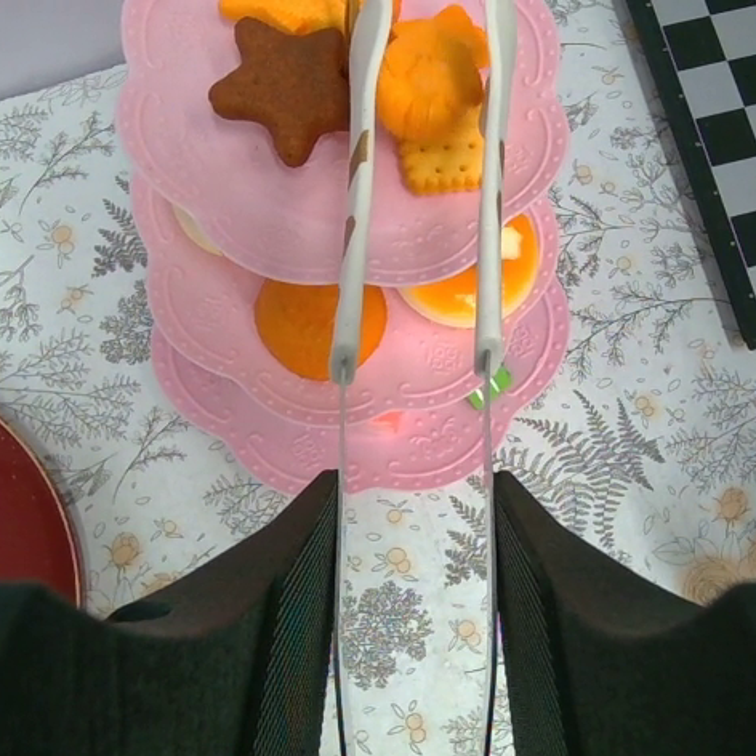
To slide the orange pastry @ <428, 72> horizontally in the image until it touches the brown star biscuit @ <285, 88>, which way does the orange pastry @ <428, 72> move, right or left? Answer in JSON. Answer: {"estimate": "left"}
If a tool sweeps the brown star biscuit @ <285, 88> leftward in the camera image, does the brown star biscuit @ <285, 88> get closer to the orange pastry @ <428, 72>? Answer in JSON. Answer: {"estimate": "no"}
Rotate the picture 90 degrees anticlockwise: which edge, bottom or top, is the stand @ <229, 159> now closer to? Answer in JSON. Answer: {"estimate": "bottom"}
